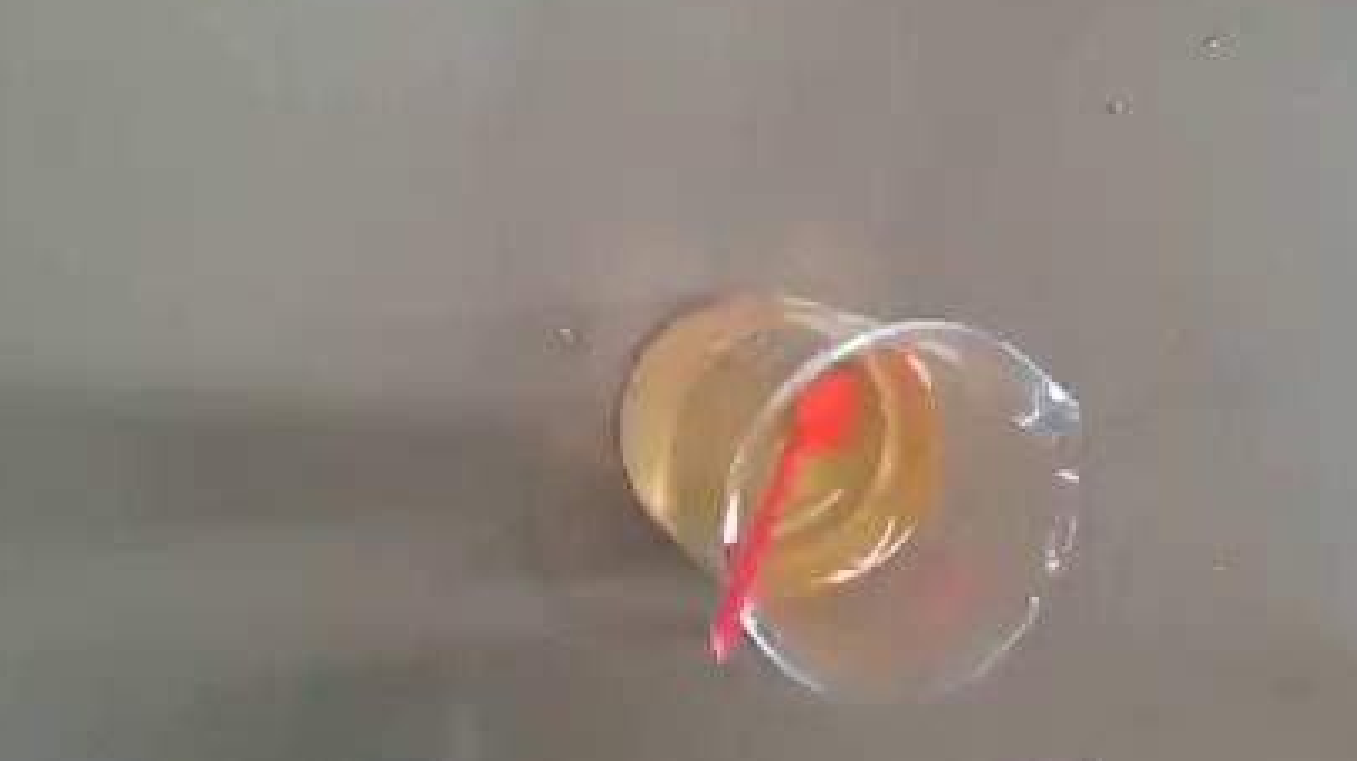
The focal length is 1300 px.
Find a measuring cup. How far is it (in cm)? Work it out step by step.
Position in the image: (923, 541)
Edges: (629, 468), (1073, 536)
Apparent span = √((1073 - 629)² + (536 - 468)²) = 449 px
Physical span ≈ 10.7 cm
Depth = focal length × physical span / apparent span = 1300 × 10.7 / 449 = 31.0 cm
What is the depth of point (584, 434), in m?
0.324
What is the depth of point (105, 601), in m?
0.291
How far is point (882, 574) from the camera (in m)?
0.306
